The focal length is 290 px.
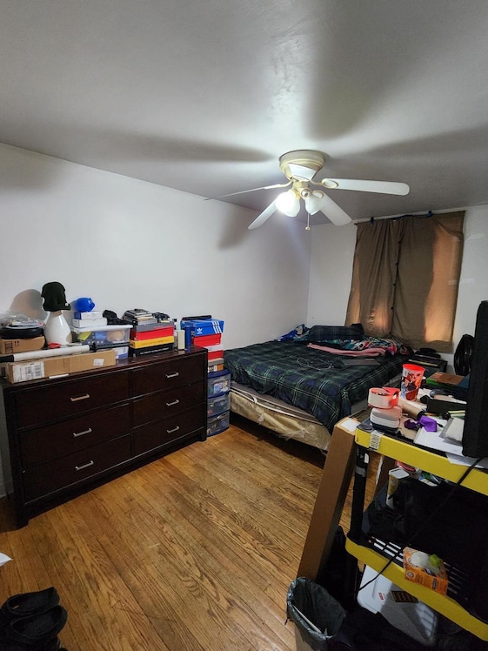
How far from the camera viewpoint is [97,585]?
1.41 metres

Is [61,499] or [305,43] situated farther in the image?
[61,499]

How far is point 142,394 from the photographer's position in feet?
7.19

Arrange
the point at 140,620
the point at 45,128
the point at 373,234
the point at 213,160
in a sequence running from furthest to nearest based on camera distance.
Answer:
the point at 373,234 > the point at 213,160 > the point at 45,128 > the point at 140,620

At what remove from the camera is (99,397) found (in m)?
1.97

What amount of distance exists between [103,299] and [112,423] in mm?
987

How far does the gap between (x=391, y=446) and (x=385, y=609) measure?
0.63m

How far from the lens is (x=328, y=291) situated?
4357mm

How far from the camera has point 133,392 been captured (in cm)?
214

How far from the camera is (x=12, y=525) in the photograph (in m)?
1.74

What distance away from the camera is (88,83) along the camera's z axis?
1267 mm

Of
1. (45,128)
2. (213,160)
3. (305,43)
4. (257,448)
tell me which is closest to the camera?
(305,43)

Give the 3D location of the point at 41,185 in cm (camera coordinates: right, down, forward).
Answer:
(-140, -96, 200)

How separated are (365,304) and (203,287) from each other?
2.21 meters

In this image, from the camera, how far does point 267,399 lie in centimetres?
271

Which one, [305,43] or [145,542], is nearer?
[305,43]

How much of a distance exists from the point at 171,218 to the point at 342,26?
2.07 m

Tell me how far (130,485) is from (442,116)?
2884 millimetres

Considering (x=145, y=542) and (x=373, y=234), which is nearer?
(x=145, y=542)

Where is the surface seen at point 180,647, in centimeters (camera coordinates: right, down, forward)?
(-25, 128, 118)

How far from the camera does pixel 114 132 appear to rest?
1689mm

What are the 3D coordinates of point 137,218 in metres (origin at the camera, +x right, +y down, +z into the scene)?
(-0.92, -0.92, 2.53)

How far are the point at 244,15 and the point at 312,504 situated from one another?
2.45 metres
